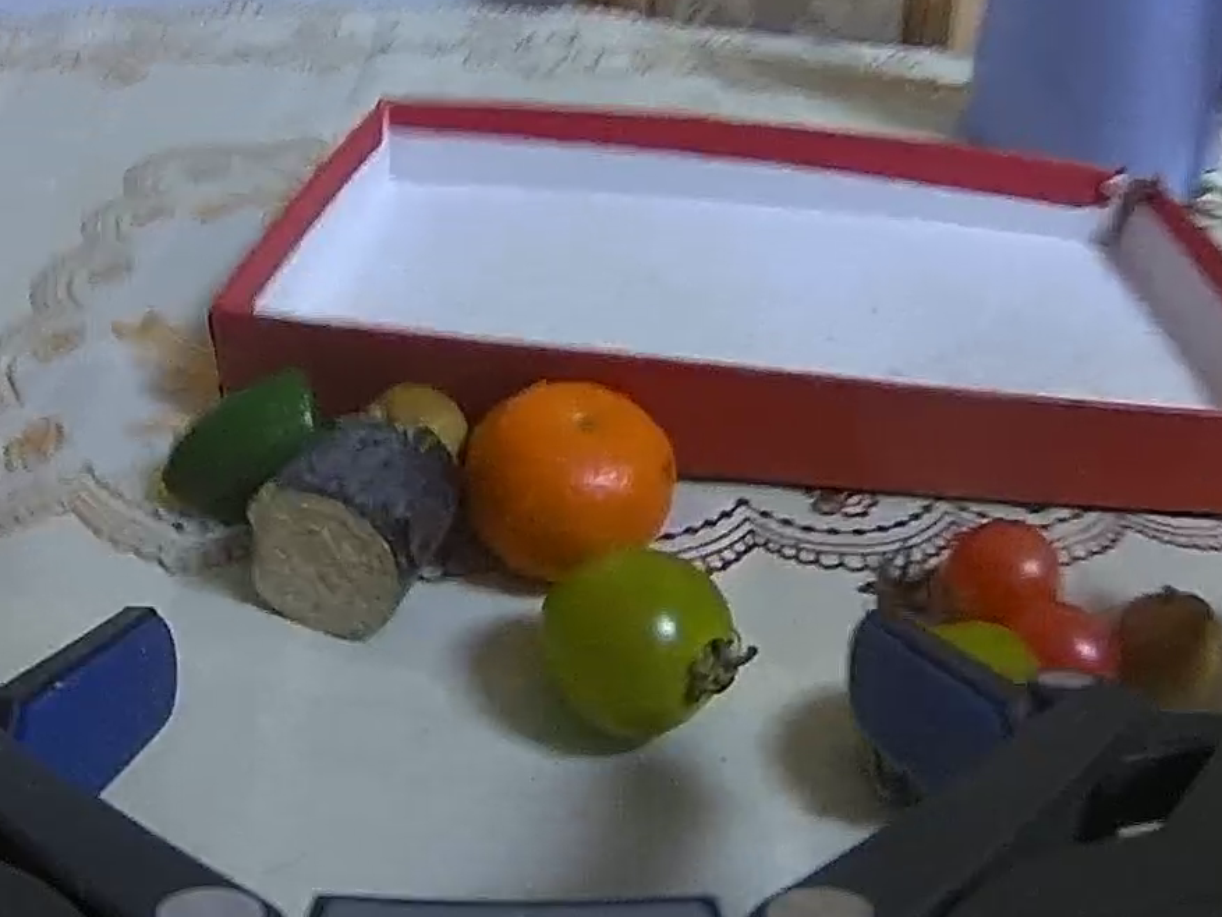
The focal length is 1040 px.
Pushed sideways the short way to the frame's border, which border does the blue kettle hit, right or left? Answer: right
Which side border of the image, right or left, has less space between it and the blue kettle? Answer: right
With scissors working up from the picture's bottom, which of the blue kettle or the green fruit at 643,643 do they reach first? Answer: the green fruit
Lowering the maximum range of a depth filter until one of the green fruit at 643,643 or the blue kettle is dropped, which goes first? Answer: the blue kettle
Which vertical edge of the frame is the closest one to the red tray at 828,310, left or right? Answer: right
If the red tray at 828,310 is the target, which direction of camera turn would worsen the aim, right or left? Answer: left
